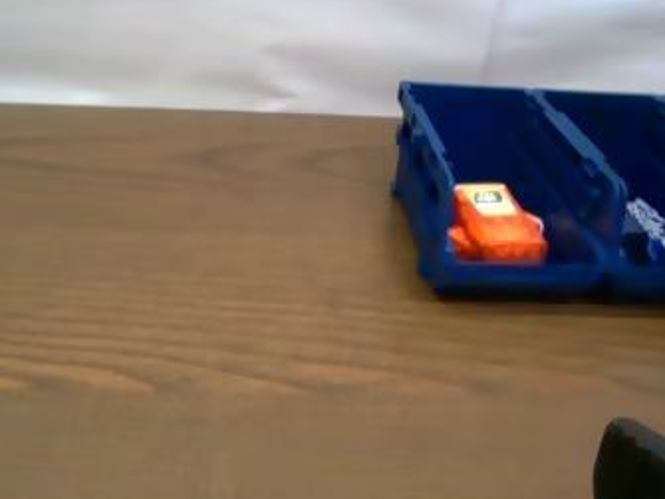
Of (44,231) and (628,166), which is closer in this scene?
(44,231)

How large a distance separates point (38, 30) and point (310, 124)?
0.26 metres

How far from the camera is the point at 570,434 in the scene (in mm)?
327

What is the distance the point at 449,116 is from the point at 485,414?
229 mm

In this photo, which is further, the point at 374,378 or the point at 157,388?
the point at 374,378

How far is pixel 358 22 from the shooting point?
54.9 centimetres

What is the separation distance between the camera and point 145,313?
0.36 m

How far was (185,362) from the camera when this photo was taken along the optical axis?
1.104ft

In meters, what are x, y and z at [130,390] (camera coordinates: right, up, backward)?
(-0.102, -0.070, -0.317)

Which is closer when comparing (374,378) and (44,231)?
(374,378)

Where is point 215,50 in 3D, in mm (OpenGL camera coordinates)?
(-104, 175, -553)

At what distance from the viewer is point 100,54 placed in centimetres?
54.9

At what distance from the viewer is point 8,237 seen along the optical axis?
0.41 m

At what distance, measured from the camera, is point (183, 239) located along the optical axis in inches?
16.82

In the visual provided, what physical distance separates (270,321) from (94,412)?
0.11 m

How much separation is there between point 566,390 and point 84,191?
34.6cm

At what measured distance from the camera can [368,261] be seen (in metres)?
0.43
